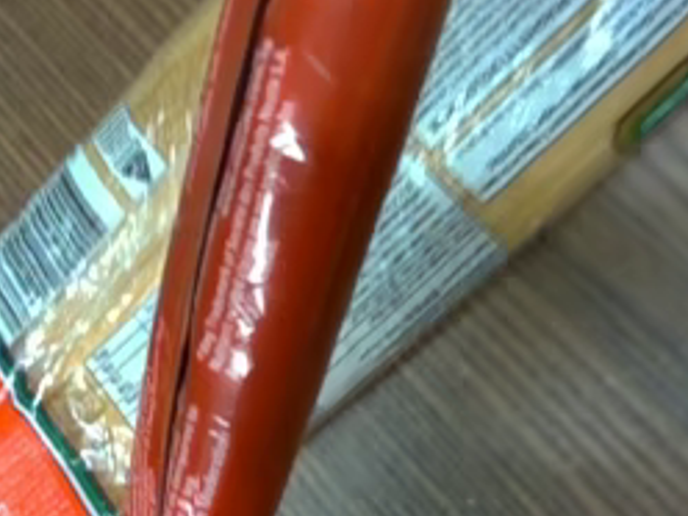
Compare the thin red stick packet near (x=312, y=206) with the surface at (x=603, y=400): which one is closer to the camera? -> The thin red stick packet near (x=312, y=206)
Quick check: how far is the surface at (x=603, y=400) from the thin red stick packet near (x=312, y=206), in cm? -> 14.0 centimeters
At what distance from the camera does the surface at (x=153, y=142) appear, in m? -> 0.186 meters
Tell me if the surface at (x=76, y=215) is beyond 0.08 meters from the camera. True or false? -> True
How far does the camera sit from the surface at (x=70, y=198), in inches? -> 7.6 inches
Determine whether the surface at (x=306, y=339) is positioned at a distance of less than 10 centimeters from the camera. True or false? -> True
